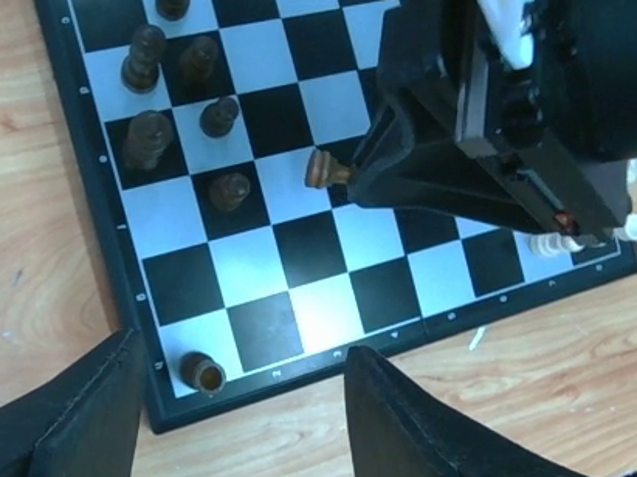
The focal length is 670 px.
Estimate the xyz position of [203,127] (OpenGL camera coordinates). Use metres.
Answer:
(-0.053, 0.051, -0.306)

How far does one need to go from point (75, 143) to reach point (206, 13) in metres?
0.09

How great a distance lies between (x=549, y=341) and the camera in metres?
0.39

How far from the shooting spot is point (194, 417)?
0.30 meters

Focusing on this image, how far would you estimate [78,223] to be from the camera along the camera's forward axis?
30.0 cm

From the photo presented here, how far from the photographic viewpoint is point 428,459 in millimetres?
83

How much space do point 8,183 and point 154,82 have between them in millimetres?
80

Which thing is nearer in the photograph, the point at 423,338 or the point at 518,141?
the point at 518,141

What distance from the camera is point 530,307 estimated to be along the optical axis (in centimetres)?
36.6

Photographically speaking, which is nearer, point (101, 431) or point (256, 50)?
point (101, 431)

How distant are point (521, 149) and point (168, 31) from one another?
20.6cm

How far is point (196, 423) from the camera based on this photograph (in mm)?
300

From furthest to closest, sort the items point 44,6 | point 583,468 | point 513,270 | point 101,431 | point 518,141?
point 583,468 > point 513,270 > point 44,6 > point 518,141 > point 101,431

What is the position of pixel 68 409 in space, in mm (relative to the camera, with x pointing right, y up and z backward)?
(-36, -25, -92)

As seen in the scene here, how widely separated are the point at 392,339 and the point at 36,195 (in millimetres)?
183

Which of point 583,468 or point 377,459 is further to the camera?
point 583,468

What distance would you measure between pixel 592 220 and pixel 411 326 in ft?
0.50

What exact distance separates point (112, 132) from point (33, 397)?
0.21 meters

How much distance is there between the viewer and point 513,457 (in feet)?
0.28

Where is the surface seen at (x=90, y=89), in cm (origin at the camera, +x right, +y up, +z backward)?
(-10.2, 6.7, -29.2)

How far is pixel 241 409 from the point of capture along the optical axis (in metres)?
0.32

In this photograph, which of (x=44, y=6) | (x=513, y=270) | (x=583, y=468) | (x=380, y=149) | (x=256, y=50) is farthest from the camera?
(x=583, y=468)

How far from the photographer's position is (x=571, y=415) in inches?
15.28
